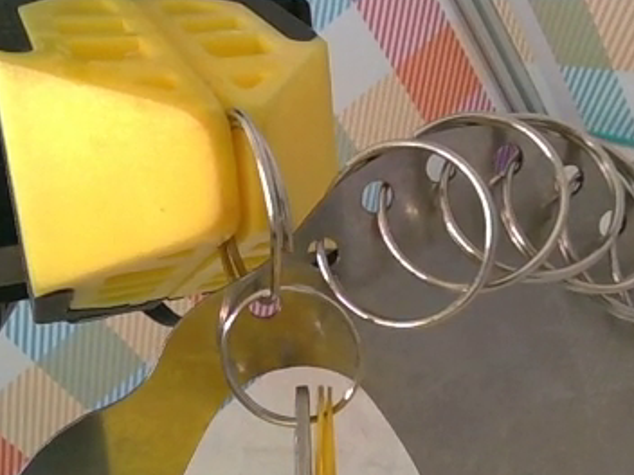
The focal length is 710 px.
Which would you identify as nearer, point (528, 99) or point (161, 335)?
point (161, 335)

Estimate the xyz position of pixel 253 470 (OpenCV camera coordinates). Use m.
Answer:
(-0.063, 0.228, 0.679)

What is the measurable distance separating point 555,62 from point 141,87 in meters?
0.781

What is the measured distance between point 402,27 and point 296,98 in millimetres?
763

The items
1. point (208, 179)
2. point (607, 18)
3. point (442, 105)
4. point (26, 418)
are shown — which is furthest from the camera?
point (442, 105)

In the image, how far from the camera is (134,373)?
0.813 metres

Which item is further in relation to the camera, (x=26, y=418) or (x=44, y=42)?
(x=26, y=418)

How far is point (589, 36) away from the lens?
715mm

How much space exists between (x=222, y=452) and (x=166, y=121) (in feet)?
2.286

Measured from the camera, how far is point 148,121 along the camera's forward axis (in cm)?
8.3

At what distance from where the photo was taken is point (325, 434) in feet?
0.291

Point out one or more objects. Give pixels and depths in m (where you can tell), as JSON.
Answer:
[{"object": "small ring", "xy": [233, 380]}, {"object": "key", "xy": [319, 461], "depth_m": 0.085}]

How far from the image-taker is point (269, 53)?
109 mm

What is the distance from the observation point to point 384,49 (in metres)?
0.819

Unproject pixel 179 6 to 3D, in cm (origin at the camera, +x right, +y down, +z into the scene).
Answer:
(-2.5, -4.1, 12.8)

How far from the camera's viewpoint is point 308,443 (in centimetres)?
8.5

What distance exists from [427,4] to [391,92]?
0.347 feet

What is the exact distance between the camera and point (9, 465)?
2.590 ft
